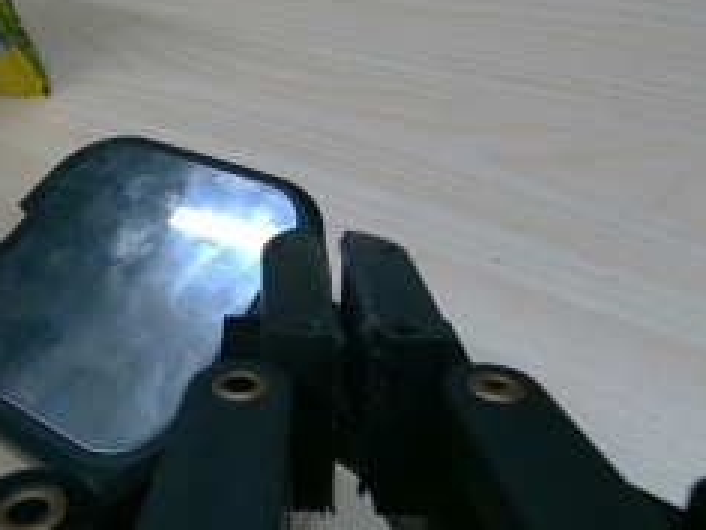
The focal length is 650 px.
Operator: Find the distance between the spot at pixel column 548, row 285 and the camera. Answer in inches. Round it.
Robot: 9
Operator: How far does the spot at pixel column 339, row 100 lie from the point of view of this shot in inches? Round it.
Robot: 12
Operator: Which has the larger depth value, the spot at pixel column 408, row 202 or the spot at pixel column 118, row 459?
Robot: spot at pixel column 408, row 202
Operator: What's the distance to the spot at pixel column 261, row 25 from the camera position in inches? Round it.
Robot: 14
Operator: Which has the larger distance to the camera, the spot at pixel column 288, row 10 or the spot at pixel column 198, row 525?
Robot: spot at pixel column 288, row 10
